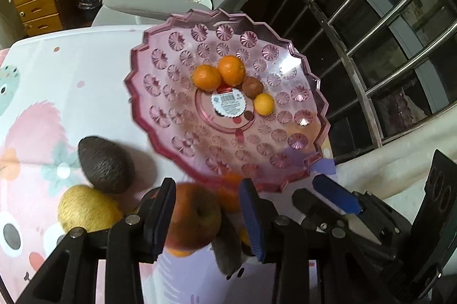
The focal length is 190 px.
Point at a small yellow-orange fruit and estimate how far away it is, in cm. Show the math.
Position in the image: (264, 103)
Opposite edges: (263, 93), (263, 116)
Size in pixels = 116 - 93 = 23 px
True size: about 3.4 cm
Distance from the camera = focal length * true size / size in pixels = 190 * 3.4 / 23 = 28.1 cm
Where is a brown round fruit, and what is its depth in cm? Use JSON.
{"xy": [252, 86], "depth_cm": 28.9}
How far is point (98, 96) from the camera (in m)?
0.244
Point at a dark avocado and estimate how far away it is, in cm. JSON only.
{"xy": [105, 164], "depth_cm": 17.2}
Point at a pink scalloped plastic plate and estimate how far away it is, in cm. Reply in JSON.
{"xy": [174, 73], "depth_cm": 25.7}
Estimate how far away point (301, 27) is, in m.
0.503
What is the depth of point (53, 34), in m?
0.256
